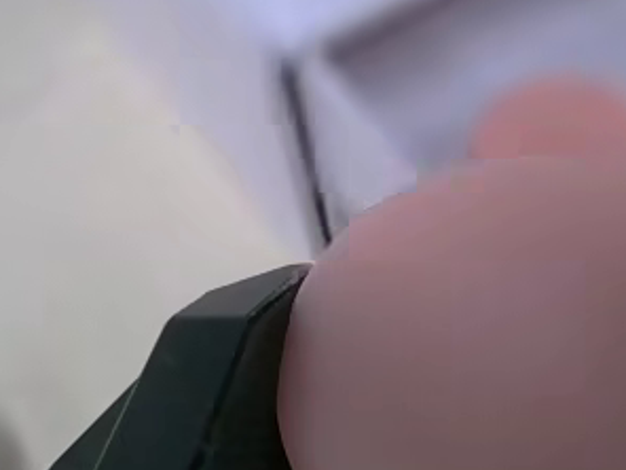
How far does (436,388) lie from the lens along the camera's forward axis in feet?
0.261

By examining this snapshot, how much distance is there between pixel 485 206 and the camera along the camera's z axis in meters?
0.094

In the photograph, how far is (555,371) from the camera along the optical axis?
0.257 ft

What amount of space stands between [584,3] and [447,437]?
222 mm

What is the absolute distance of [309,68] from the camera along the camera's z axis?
21.5cm

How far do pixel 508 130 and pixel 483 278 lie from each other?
5.61 inches

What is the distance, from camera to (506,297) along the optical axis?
0.277 ft

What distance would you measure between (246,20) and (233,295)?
14.5cm

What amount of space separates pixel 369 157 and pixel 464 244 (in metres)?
0.114

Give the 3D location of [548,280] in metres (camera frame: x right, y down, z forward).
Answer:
(0.025, 0.005, 0.085)

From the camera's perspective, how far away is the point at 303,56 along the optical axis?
0.216 meters

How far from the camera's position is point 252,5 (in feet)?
0.737

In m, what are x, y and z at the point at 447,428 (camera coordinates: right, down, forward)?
(0.013, 0.018, 0.077)

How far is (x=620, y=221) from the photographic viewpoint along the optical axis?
0.293ft

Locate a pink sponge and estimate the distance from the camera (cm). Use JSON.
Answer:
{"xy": [548, 396], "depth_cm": 7.7}
